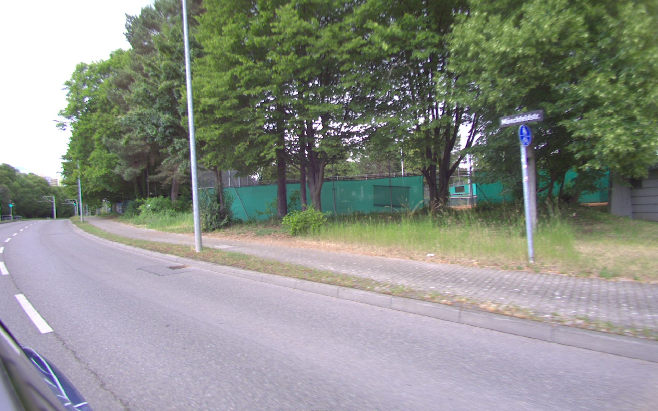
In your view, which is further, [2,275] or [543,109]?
[2,275]

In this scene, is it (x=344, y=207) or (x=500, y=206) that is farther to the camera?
(x=344, y=207)

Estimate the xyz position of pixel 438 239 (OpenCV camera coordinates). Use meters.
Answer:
(2.96, 0.88, 8.85)

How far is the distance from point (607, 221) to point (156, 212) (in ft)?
87.9

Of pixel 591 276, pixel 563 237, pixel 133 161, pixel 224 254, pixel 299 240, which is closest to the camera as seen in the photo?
pixel 591 276

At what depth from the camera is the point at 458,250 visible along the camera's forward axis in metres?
7.83

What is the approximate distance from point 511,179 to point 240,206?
43.5 ft

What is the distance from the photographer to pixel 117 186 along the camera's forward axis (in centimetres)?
2986

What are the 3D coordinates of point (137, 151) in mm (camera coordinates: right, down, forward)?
(-13823, -3823, 25329)

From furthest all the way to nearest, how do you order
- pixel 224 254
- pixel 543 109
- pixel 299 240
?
1. pixel 299 240
2. pixel 224 254
3. pixel 543 109

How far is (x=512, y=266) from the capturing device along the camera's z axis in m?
6.56

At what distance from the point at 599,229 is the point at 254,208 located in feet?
47.8

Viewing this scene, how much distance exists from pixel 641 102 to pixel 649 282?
3.67 metres

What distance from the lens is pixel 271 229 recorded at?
14.3 m

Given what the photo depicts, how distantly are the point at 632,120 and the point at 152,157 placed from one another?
3448 centimetres

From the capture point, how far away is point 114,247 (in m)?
14.0

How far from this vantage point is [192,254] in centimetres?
986

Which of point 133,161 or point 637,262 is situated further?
point 133,161

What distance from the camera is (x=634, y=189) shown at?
16.3 metres

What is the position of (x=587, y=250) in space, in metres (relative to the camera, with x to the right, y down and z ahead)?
(5.26, 0.90, 6.82)

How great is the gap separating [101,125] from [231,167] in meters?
22.5

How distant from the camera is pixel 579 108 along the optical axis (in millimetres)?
7190

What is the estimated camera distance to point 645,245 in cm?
722
